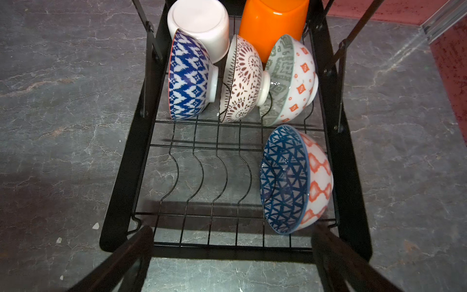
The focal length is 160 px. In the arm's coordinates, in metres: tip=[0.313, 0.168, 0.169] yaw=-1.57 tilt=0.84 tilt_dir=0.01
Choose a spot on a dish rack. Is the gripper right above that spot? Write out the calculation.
Dish rack: at (128, 177)
Where the gripper would land: (230, 221)
Error right in the picture: about -0.124 m
Error up in the picture: about 0.049 m
Picture right, in the arm's axes = (cos(yaw), sin(yaw)) = (cos(-1.57), sin(-1.57)) = (0.001, -1.000)
Picture up, in the arm's axes = (-sin(yaw), cos(yaw)) = (1.000, 0.001)
Move = error right * picture right + error up * picture up = -0.124 * (0.001, -1.000) + 0.049 * (1.000, 0.001) = (0.049, 0.124) m
New position = tip + move = (0.313, 0.168) + (0.049, 0.124) = (0.362, 0.292) m
Distance to move = sqrt(0.049^2 + 0.124^2) = 0.133 m
Lined up (within 0.02 m)? 0.133 >= 0.02, so no
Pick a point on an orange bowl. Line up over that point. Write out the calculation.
Orange bowl: at (272, 23)
Where the gripper would land: (230, 221)
Error right in the picture: about 0.067 m
Error up in the picture: about 0.260 m
Picture right, in the arm's axes = (cos(yaw), sin(yaw)) = (cos(-1.57), sin(-1.57)) = (0.001, -1.000)
Picture up, in the arm's axes = (-sin(yaw), cos(yaw)) = (1.000, 0.001)
Move = error right * picture right + error up * picture up = 0.067 * (0.001, -1.000) + 0.260 * (1.000, 0.001) = (0.260, -0.067) m
New position = tip + move = (0.313, 0.168) + (0.260, -0.067) = (0.573, 0.101) m
Distance to move = sqrt(0.260^2 + (-0.067)^2) = 0.268 m
Lined up before the move (within 0.02 m)? 0.268 >= 0.02, so no
